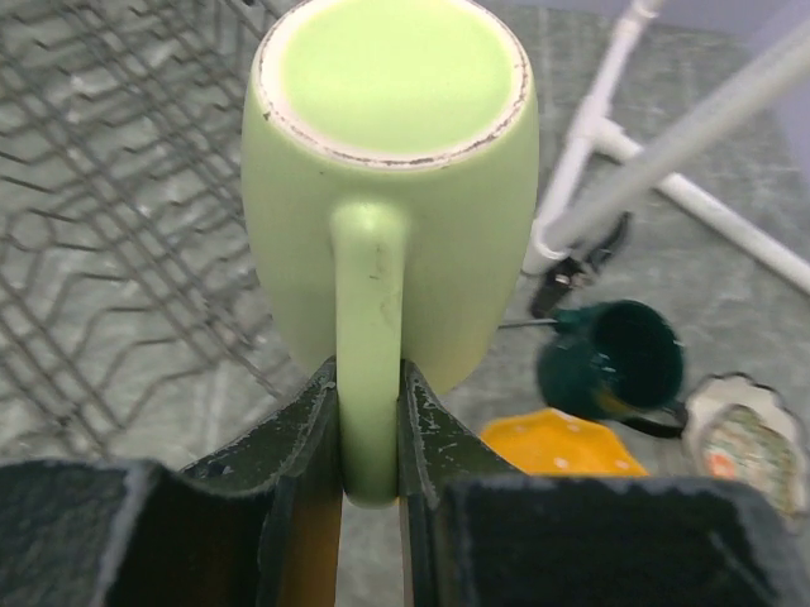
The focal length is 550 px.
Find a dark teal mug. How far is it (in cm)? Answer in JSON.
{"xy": [591, 376], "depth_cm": 40.1}
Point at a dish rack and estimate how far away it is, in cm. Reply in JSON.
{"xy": [70, 338], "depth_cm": 37.0}
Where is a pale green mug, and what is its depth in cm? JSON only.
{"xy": [390, 176], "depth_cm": 10.0}
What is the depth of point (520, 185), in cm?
11.6
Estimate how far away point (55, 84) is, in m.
0.43
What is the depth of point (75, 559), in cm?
3.1
